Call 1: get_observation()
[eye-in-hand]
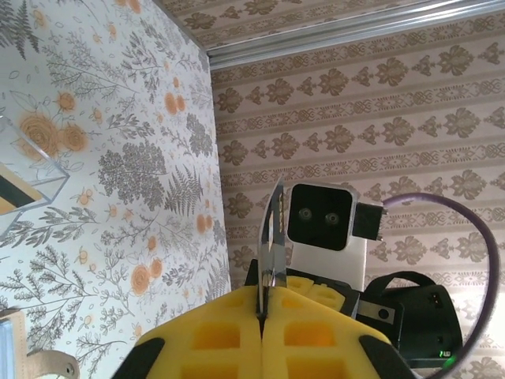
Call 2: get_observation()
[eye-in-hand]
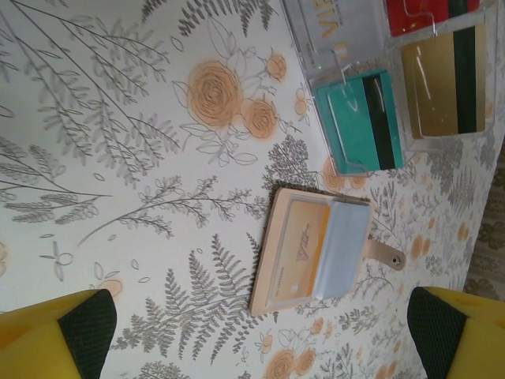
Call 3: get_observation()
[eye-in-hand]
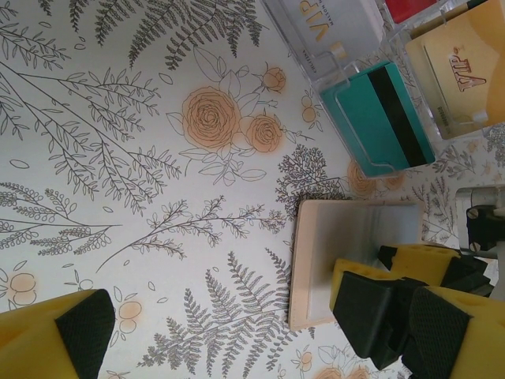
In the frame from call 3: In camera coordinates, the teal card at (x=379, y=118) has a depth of 22.6 centimetres.
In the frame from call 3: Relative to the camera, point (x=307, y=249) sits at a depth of 23.8 centimetres.
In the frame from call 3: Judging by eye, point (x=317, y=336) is 26.1 centimetres from the camera.
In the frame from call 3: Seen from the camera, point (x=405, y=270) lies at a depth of 26.1 centimetres.
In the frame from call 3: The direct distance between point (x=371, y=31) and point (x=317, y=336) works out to 23.6 centimetres.
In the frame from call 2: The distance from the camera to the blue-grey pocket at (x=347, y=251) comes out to 31.1 centimetres.
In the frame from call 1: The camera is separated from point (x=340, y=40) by 73.8 centimetres.
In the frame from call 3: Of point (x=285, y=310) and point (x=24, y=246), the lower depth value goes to point (x=24, y=246).
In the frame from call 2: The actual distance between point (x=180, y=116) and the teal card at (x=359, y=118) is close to 14.0 centimetres.
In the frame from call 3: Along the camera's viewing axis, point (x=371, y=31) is 19.1 centimetres out.
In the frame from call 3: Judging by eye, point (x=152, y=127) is 18.3 centimetres from the camera.
